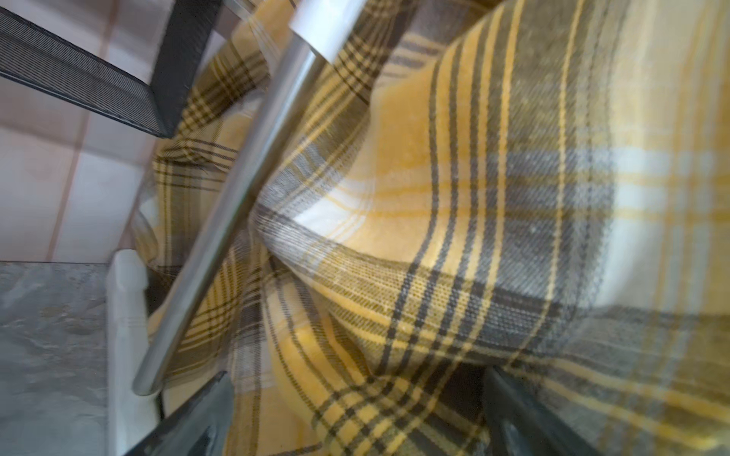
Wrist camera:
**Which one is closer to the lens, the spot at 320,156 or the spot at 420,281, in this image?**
the spot at 420,281

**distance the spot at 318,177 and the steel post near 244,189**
~57mm

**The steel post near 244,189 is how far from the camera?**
~164mm

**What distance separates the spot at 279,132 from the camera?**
~152mm

